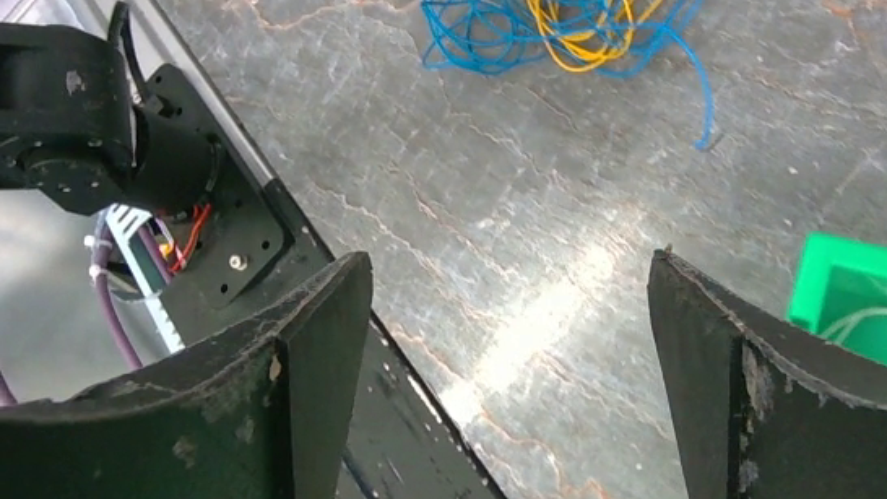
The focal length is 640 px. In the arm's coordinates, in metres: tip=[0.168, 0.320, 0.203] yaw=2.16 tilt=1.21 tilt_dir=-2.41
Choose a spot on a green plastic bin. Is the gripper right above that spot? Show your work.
Green plastic bin: at (847, 277)
Spot straight below the gripper: (643, 334)
Offset right in the picture ≈ 0.088 m
Offset up in the picture ≈ 0.012 m
Picture right, in the arm's axes = (cos(yaw), sin(yaw)) = (cos(2.16), sin(2.16)) = (-0.556, 0.831)
Picture up, in the arm's axes = (-sin(yaw), cos(yaw)) = (-0.831, -0.556)
Move = offset right · picture right + offset up · picture up = 0.088 · (-0.556, 0.831) + 0.012 · (-0.831, -0.556) = (-0.059, 0.066) m
Target = tip + move = (0.168, 0.320) + (-0.059, 0.066) = (0.109, 0.386) m
Distance to move = √((-0.059)² + 0.066²) = 0.089 m
Lined up (within 0.02 m)? 0.089 ≥ 0.02, so no
